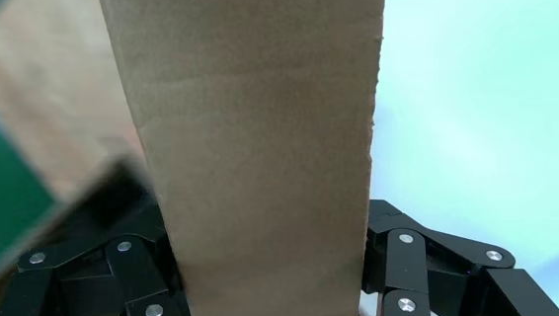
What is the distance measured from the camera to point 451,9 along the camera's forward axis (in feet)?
1.526

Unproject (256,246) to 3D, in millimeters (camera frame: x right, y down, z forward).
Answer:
(-7, 25, 120)

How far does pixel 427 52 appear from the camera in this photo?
18.80 inches

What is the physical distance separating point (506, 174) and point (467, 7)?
0.191 meters

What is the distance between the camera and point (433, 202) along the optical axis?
1.707 feet

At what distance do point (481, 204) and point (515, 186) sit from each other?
0.135 ft

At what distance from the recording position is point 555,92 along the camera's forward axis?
0.486 metres

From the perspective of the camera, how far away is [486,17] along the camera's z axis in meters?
0.467

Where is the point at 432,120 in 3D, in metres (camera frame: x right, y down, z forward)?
(0.169, -0.041, 0.496)

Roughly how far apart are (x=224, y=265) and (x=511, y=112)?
1.520 ft

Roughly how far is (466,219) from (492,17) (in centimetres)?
22.6

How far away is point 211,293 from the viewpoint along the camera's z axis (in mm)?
127

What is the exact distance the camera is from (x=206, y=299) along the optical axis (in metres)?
0.128

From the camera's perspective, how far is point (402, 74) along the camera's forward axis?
1.588 ft

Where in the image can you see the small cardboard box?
[259,129]
